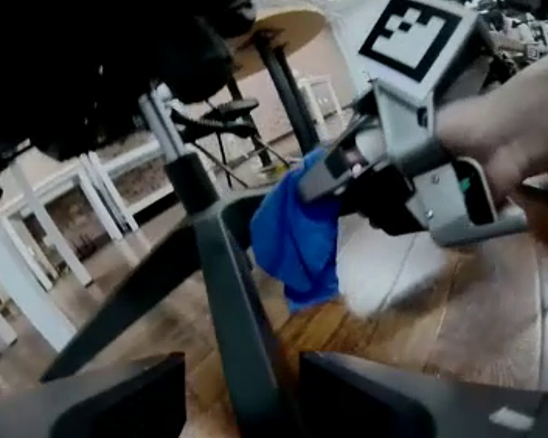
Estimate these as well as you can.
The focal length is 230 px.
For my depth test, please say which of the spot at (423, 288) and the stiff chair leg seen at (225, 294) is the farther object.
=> spot at (423, 288)
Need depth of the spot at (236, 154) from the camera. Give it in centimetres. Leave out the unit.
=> 324.2
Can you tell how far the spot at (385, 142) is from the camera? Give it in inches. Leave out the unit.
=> 5.4
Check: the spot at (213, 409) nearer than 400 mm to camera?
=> yes
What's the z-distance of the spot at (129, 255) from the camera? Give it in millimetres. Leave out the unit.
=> 1068
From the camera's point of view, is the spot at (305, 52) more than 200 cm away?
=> yes
